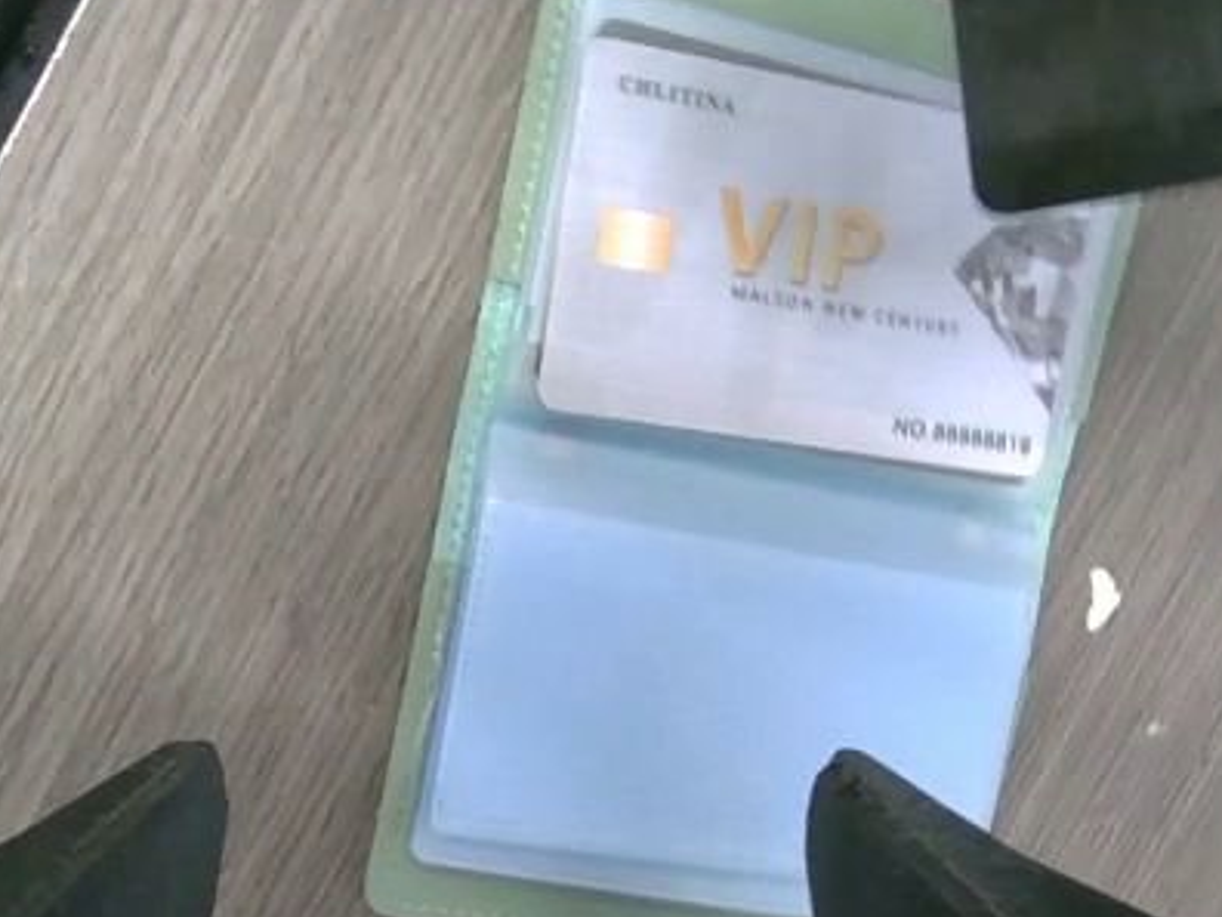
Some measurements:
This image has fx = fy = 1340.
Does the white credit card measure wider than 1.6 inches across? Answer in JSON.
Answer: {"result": true}
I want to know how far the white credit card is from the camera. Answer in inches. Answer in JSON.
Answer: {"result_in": 8.3}
